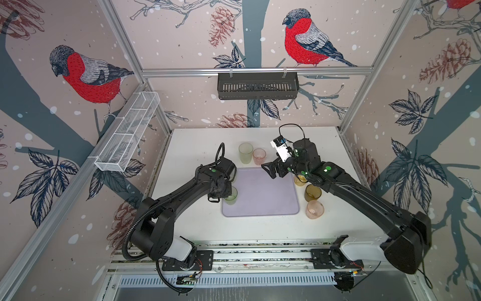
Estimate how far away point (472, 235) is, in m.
0.539
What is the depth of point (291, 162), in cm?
65.0
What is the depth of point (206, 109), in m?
1.133
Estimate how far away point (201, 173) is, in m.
0.609
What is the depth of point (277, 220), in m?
0.851
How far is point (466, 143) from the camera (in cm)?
53.7
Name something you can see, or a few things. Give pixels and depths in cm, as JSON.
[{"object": "white wire mesh shelf", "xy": [113, 157], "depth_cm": 70.3}, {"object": "tall pale green dimpled glass", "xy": [245, 149], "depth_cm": 98.6}, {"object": "aluminium back crossbar", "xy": [221, 72], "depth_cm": 94.5}, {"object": "black hanging wire basket", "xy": [231, 86], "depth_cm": 95.2}]
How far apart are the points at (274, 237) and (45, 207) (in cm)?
79.0
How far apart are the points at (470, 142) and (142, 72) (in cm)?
129.8
